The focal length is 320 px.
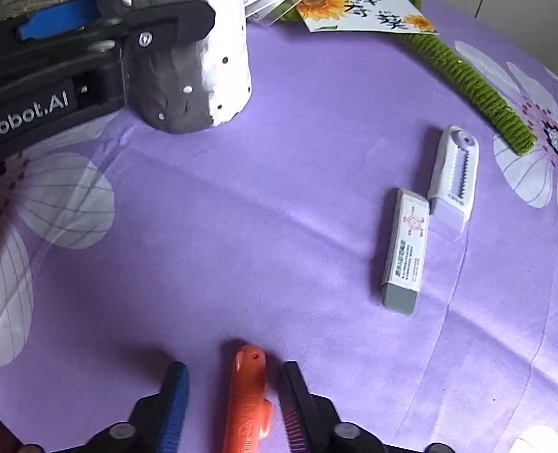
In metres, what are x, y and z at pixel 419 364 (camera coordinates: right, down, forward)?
(0.063, 0.056, 0.122)

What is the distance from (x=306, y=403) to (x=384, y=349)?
55 mm

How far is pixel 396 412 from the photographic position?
0.112 metres

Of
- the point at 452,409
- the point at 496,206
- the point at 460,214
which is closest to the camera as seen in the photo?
the point at 452,409

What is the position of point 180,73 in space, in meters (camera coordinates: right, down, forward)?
(-0.042, -0.073, 0.133)

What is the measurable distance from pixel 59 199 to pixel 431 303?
7.88 inches

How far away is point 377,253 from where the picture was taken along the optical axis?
144 mm

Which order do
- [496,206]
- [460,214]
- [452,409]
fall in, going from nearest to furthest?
1. [452,409]
2. [460,214]
3. [496,206]

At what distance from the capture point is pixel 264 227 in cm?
14.6

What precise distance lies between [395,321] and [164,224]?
11.4cm

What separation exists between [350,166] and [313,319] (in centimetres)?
8.2

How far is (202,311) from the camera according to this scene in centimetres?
12.7

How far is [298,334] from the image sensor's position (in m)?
0.125

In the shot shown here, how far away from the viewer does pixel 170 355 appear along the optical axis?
118 mm

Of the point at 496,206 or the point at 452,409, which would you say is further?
the point at 496,206

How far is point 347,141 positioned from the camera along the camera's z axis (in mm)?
173

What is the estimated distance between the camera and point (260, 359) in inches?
4.50

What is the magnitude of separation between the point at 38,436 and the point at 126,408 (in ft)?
0.176

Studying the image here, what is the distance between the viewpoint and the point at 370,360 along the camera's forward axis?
4.80 inches

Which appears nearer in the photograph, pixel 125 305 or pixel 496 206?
pixel 125 305

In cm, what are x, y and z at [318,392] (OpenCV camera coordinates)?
(1.7, 6.5, 11.5)

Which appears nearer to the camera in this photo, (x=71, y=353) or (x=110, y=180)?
(x=71, y=353)

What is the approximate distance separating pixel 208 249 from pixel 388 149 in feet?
0.373
